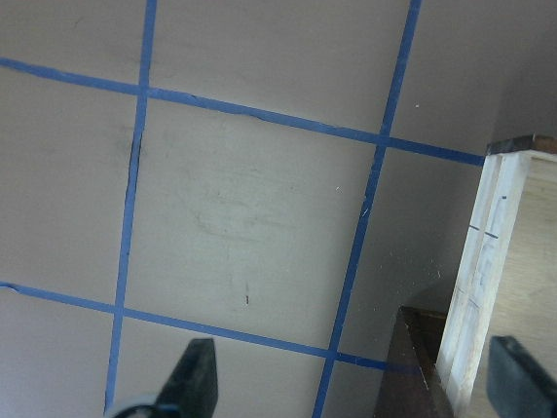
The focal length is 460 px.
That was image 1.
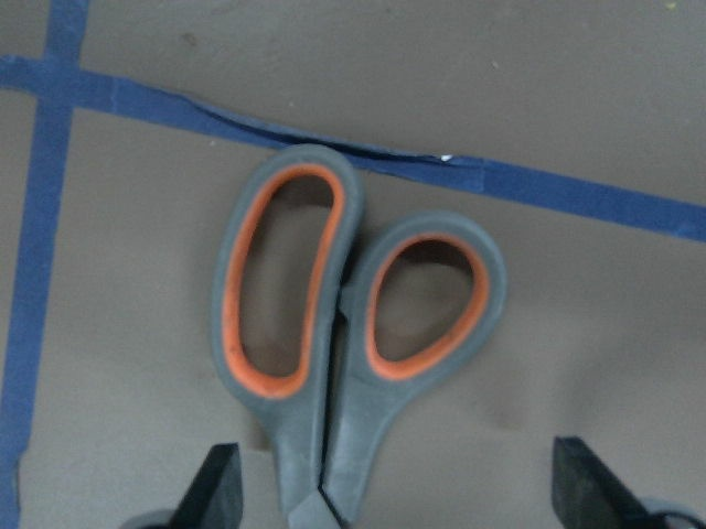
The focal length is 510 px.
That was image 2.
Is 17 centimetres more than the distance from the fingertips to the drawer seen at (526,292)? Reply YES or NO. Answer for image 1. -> NO
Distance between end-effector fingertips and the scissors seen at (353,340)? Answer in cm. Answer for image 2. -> 4.4 centimetres, roughly.
